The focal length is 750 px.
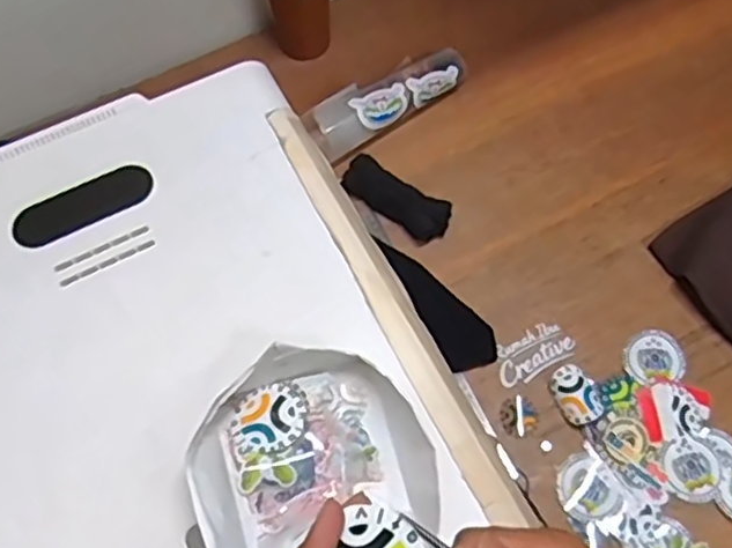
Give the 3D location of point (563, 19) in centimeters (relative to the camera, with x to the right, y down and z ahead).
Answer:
(25.0, -32.3, 93.3)

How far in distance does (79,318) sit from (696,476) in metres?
0.570

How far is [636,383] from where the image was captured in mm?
740

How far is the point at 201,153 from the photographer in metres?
0.675

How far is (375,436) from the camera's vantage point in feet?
1.848

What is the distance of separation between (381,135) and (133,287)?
0.381 m

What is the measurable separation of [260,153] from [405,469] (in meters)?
0.304

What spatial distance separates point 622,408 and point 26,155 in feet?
1.992

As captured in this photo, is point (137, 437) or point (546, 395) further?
point (546, 395)

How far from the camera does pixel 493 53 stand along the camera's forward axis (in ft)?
3.017

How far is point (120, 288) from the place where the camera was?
2.051 feet

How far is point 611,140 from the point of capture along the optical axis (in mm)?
863

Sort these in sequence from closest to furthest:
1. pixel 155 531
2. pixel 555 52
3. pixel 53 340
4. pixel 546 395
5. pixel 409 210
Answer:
1. pixel 155 531
2. pixel 53 340
3. pixel 546 395
4. pixel 409 210
5. pixel 555 52

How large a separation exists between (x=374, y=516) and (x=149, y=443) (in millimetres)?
291

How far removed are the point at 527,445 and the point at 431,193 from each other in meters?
0.291

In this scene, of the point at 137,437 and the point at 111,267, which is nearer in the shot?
the point at 137,437

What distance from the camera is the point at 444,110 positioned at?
912 millimetres

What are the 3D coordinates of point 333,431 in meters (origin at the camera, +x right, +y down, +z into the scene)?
(-0.024, 0.117, 0.563)

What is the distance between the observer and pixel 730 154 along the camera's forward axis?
2.855 feet

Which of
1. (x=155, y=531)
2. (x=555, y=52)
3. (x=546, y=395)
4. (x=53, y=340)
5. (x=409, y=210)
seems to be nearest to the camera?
(x=155, y=531)

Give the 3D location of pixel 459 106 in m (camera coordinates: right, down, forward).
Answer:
(0.115, -0.205, 0.912)

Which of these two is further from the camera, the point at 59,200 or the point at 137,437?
the point at 59,200

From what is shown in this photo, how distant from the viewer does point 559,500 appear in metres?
0.704
